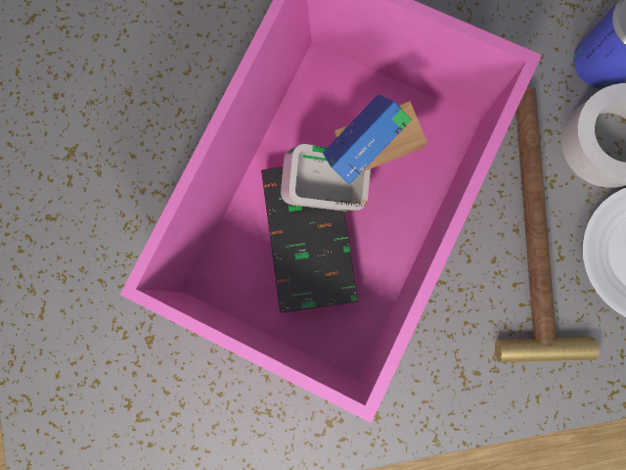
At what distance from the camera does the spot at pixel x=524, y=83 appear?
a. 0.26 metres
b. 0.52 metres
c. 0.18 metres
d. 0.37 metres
b
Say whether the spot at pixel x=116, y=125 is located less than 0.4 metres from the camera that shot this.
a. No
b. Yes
a
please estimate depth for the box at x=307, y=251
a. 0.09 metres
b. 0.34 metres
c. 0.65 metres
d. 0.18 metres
c
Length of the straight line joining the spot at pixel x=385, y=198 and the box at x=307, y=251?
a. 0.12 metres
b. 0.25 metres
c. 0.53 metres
a
